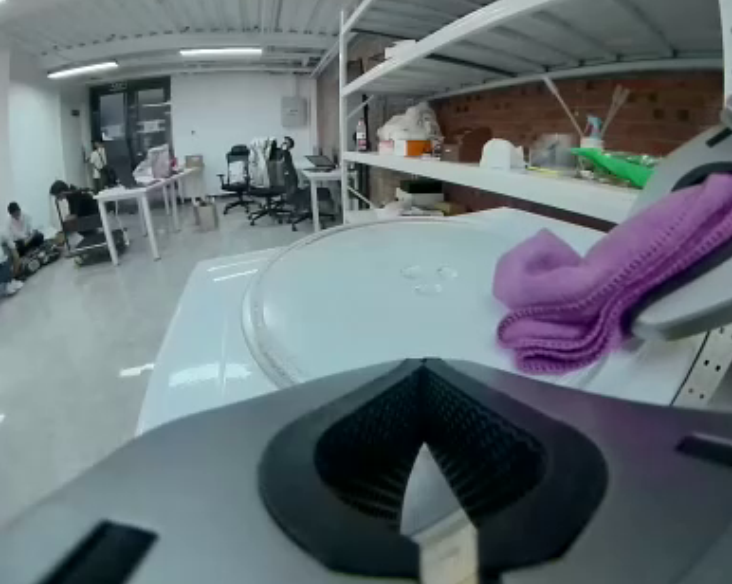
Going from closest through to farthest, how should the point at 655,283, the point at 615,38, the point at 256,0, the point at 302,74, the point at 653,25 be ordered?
the point at 655,283 → the point at 653,25 → the point at 615,38 → the point at 256,0 → the point at 302,74

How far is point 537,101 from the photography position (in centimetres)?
98.1

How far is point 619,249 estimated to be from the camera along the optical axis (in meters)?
0.09

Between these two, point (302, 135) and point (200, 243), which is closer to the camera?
point (200, 243)

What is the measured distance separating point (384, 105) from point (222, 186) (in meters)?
3.25

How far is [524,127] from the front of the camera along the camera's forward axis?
110.8cm

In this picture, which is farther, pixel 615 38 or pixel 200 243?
pixel 200 243

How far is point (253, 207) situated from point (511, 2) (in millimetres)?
5059

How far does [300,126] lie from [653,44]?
18.555 ft

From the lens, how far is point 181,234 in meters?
3.71

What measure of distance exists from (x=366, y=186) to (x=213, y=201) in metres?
2.53

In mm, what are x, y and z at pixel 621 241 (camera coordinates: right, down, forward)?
(105, -16, 90)

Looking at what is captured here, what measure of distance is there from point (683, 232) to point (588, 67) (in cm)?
118.7

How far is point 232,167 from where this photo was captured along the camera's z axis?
14.329 ft

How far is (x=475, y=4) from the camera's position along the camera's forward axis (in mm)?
915

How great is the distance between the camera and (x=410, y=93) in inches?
63.31

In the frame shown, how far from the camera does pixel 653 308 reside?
0.09 metres

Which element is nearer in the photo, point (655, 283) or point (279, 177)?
point (655, 283)

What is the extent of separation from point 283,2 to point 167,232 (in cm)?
345.6

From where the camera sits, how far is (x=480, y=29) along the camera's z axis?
474 mm

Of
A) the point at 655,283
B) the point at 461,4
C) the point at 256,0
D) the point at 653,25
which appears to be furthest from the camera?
the point at 256,0

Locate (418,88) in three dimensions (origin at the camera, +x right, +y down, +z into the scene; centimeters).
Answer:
(28.2, -122.0, 141.3)

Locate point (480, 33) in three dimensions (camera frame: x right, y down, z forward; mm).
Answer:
(298, -710, 538)
